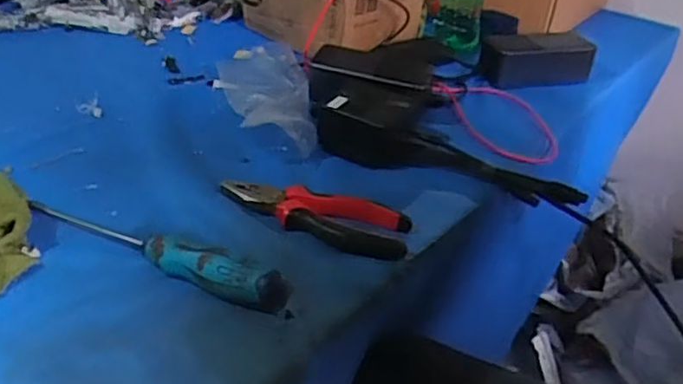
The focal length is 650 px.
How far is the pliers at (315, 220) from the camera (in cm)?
52.8
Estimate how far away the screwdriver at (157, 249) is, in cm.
48.0
